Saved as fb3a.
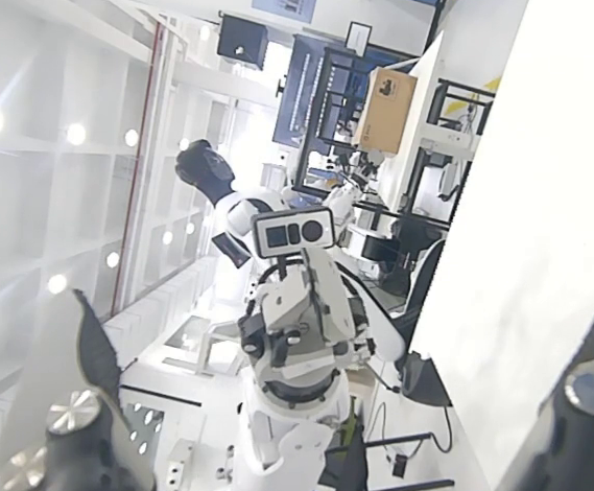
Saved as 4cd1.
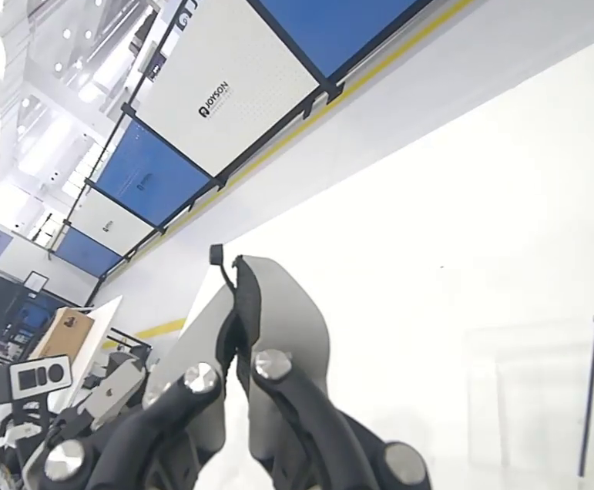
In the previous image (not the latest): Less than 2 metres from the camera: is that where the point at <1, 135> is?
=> no
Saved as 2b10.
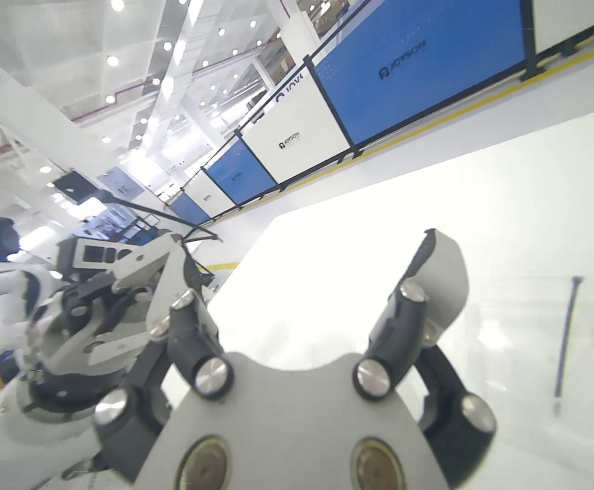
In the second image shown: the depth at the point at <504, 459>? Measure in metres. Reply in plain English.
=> From the lens, the point at <504, 459> is about 0.24 metres away.
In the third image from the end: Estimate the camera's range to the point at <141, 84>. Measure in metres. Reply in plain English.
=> Along the camera's viewing axis, the point at <141, 84> is 5.53 metres out.
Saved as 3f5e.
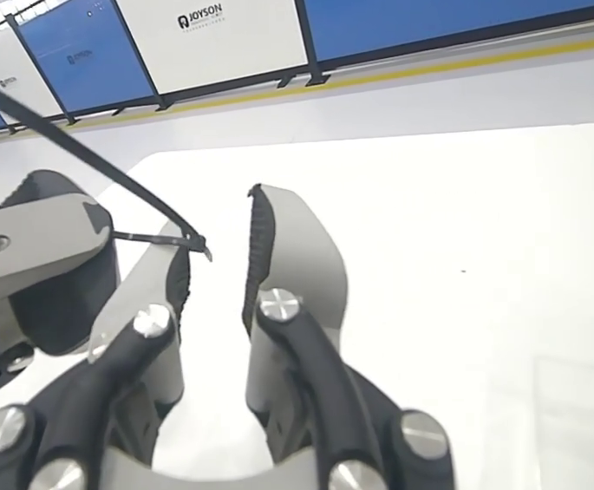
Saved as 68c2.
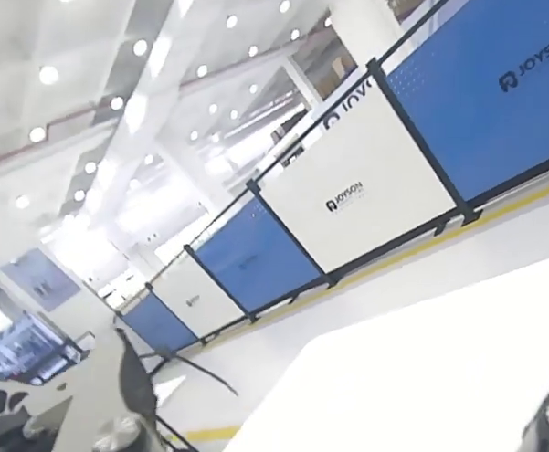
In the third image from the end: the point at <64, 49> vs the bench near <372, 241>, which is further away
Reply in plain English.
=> Of the pair the point at <64, 49> and the bench near <372, 241>, the one farther out is the point at <64, 49>.
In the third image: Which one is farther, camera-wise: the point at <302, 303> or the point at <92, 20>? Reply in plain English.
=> Of the point at <302, 303> and the point at <92, 20>, the more remote from the camera is the point at <92, 20>.
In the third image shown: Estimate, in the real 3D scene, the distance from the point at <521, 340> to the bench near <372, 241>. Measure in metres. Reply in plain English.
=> The distance from the point at <521, 340> to the bench near <372, 241> is 0.23 metres.
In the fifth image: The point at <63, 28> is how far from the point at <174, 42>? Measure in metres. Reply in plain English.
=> The real-world distance between the point at <174, 42> and the point at <63, 28> is approximately 1.17 metres.
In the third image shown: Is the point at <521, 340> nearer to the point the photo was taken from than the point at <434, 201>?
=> yes
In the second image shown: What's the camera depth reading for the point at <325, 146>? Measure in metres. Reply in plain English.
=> In camera coordinates, the point at <325, 146> has a depth of 2.24 metres.
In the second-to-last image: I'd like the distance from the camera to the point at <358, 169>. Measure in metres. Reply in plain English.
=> The distance from the camera to the point at <358, 169> comes out to 0.47 metres.
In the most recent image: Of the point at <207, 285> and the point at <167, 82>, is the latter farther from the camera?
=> yes
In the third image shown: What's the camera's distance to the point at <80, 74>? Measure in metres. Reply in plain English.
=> The distance between the lens and the point at <80, 74> is 4.14 metres.
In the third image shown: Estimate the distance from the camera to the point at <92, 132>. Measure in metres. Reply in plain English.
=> The point at <92, 132> is at a depth of 4.95 metres.
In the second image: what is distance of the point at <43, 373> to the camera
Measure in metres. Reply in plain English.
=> The distance from the camera to the point at <43, 373> comes out to 0.28 metres.
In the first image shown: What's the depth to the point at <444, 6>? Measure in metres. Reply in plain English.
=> The camera is separated from the point at <444, 6> by 4.49 metres.
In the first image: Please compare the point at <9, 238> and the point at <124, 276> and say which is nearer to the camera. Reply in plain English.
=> For the point at <9, 238> versus the point at <124, 276>, closer to the camera is the point at <9, 238>.
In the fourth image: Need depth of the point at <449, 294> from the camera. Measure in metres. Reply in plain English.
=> Looking through the camera, the point at <449, 294> is about 0.32 metres away.
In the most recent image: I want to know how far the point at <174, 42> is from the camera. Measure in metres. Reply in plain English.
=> The estimated depth of the point at <174, 42> from the camera is 6.01 metres.
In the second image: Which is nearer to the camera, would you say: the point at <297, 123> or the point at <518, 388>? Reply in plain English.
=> Of the point at <518, 388> and the point at <297, 123>, the one nearer the lens is the point at <518, 388>.
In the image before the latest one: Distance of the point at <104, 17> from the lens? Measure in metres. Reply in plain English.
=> The point at <104, 17> sits 2.54 metres from the camera.
